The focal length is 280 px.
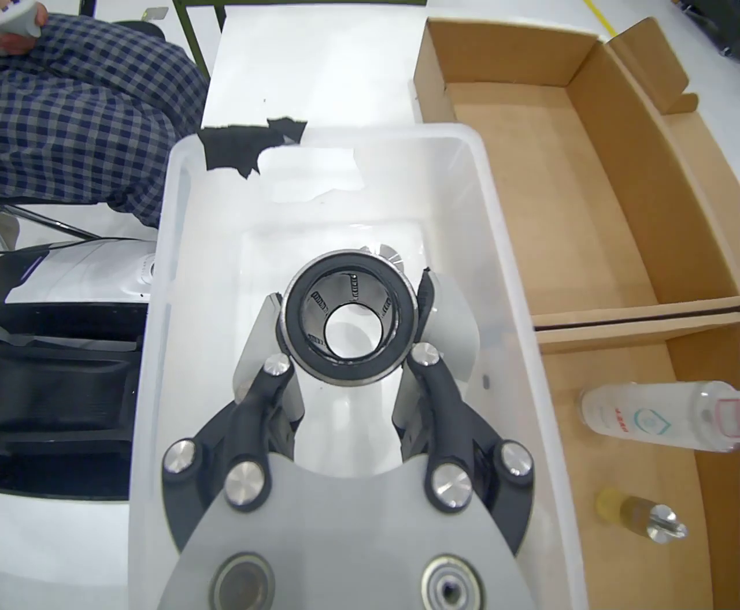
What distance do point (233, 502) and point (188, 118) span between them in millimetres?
628

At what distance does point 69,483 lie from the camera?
402 millimetres

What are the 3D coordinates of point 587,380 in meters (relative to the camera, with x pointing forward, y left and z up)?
(0.222, -0.191, -0.073)

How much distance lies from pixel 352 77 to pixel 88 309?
568 mm

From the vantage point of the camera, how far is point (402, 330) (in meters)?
0.104

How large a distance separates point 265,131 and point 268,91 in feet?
0.674

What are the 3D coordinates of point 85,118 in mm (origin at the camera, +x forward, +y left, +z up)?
(350, 385, 247)

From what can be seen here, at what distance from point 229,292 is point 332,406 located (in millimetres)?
126

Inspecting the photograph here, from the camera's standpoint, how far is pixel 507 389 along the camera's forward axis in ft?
0.490

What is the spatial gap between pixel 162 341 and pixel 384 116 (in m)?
0.308

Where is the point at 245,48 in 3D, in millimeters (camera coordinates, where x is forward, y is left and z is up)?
(335, 148, 316)

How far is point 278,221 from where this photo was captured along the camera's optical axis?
250 mm

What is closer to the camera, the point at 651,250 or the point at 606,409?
the point at 606,409

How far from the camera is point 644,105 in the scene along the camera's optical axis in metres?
0.241

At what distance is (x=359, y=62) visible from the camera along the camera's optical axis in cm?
33.2

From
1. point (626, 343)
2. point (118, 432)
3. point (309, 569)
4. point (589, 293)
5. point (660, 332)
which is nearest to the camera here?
point (309, 569)

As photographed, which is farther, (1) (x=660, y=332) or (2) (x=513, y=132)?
(2) (x=513, y=132)

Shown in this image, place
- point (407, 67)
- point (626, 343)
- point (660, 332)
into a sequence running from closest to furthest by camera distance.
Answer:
point (660, 332)
point (626, 343)
point (407, 67)

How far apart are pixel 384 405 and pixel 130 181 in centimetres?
49.7

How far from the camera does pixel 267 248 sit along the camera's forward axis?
0.816 feet

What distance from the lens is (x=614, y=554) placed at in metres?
0.182

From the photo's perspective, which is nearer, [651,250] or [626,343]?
[626,343]

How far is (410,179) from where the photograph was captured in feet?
0.696
